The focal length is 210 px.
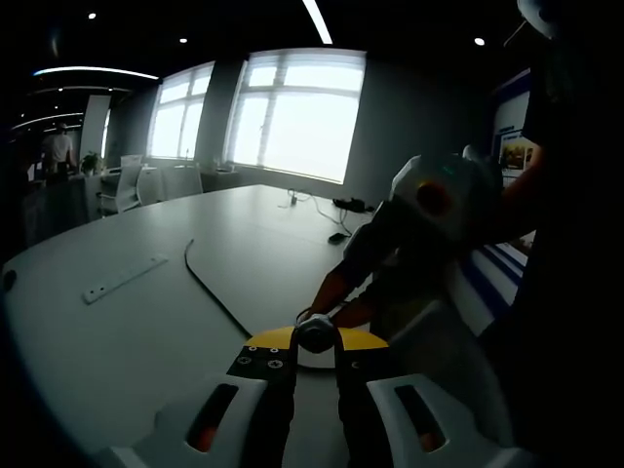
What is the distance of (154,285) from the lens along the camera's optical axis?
1.248ft

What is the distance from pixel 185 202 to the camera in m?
1.053

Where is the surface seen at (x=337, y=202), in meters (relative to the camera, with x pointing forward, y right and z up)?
(1.778, 0.192, 0.296)

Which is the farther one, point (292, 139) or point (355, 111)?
point (292, 139)

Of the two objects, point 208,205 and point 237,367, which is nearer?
point 237,367

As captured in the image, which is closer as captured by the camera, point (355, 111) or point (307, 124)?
point (355, 111)

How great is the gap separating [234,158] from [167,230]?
8.079 ft

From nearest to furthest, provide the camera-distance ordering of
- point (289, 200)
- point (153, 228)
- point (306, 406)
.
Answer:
point (306, 406), point (153, 228), point (289, 200)

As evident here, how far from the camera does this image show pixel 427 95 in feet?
5.383

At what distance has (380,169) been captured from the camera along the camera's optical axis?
207.7 centimetres

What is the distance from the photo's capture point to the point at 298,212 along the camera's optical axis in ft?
4.240

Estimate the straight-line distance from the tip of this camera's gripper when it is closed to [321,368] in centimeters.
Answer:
25.4

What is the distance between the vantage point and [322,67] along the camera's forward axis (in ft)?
6.577

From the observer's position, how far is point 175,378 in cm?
20.4

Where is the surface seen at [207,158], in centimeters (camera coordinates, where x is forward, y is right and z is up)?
(281.5, -174.2, 124.8)

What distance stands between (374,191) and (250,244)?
177.3 cm

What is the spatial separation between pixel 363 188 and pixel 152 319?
2207mm

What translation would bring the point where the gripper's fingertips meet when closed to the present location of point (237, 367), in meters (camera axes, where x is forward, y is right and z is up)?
(-0.050, -0.035, 0.007)

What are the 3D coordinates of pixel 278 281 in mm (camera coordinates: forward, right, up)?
(542, -101, -122)

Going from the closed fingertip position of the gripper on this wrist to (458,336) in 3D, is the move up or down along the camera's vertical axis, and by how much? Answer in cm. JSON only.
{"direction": "down", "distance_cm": 8.8}

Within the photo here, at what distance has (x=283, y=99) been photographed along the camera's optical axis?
229.2 cm

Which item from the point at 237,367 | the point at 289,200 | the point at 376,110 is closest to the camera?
the point at 237,367

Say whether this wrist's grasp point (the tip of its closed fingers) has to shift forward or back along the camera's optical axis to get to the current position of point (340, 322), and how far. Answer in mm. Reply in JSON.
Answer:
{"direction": "forward", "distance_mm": 36}

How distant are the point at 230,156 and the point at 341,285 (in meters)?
3.155

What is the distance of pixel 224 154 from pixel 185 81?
7.349ft

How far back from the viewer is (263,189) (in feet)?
6.174

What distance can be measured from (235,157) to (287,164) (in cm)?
88.4
